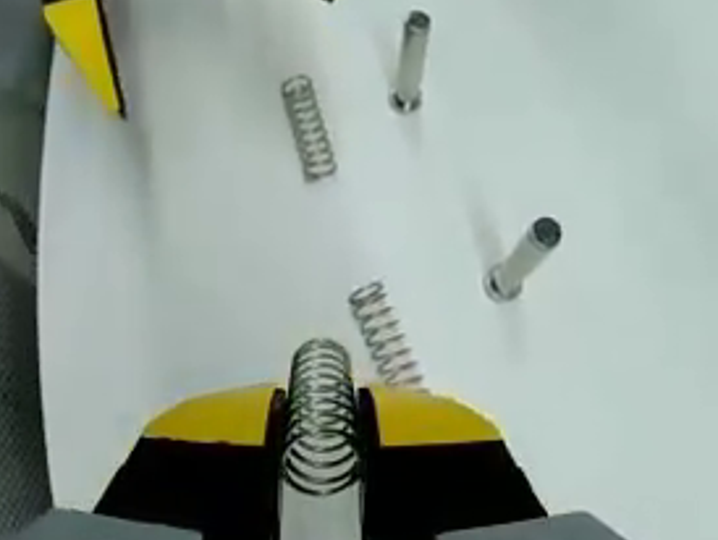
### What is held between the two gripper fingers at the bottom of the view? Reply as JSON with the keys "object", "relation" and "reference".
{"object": "metal spring", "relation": "between", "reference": "gripper fingers"}

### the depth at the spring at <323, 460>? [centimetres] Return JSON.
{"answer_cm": 12.3}

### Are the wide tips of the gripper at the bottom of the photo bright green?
No, they're yellow and black.

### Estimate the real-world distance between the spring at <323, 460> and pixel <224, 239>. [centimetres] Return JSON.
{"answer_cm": 14.0}

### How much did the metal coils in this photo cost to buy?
The photo can't show that.

